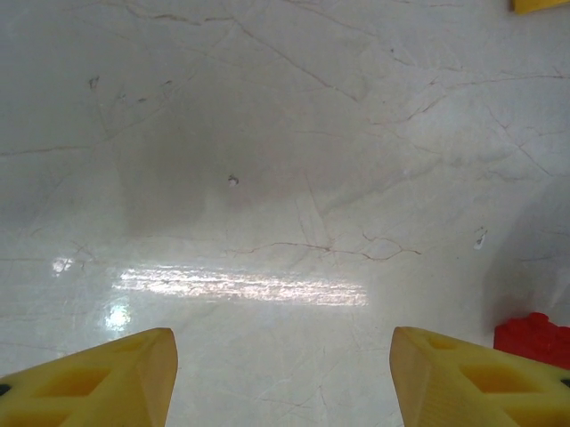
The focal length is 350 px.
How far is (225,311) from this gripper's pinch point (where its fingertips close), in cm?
6.9

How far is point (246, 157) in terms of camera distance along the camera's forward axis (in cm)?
14.3

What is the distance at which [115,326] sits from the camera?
145 mm

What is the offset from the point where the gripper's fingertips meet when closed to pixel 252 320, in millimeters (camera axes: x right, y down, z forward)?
(-13, 14, 68)

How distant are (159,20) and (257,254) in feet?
0.321

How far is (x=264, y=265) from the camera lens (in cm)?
15.6

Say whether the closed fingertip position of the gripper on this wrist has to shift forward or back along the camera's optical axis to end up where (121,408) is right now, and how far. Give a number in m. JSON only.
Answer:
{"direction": "back", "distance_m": 0.030}

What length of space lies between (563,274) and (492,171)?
0.302 feet

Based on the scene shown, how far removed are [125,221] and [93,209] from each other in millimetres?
12

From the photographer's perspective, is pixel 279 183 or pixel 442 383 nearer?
pixel 442 383

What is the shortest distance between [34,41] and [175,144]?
55 millimetres

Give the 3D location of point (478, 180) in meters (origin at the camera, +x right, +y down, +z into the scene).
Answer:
(0.101, -0.018, 0.177)

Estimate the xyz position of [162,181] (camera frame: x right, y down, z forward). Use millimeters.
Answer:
(-46, -13, 136)

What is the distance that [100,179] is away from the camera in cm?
13.0

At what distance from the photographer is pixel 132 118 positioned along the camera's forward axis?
12.8cm

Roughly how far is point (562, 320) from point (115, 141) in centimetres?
27.5

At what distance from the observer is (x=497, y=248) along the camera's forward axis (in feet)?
0.628

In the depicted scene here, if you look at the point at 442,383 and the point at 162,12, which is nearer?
the point at 442,383

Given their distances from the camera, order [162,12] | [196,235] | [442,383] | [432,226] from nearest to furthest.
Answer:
[442,383] < [162,12] < [196,235] < [432,226]

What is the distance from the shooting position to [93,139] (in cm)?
12.6

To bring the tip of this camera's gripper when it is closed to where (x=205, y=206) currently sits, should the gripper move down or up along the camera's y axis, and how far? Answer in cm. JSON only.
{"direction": "up", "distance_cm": 3.8}

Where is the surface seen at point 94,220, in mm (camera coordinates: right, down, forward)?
(-71, 2, 133)

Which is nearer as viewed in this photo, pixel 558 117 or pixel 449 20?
pixel 449 20

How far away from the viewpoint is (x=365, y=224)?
165 mm

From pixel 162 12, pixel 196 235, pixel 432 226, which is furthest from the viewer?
pixel 432 226

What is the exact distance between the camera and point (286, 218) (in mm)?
154

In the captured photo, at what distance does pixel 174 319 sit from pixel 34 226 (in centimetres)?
6.5
